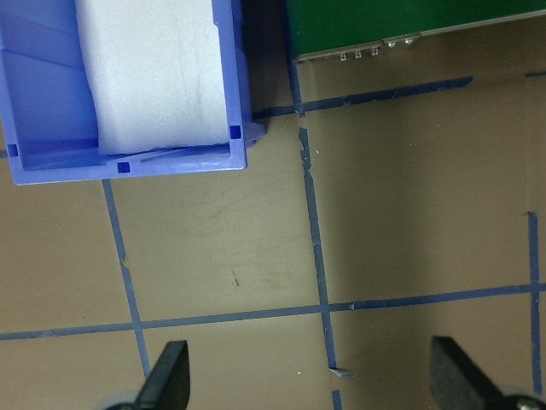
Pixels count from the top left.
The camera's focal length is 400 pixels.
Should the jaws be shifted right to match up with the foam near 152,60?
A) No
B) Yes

A

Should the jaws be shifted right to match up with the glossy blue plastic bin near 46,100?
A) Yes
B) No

B

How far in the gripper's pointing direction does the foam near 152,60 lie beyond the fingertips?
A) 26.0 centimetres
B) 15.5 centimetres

A

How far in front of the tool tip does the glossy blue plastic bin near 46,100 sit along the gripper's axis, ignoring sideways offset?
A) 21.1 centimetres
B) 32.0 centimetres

A

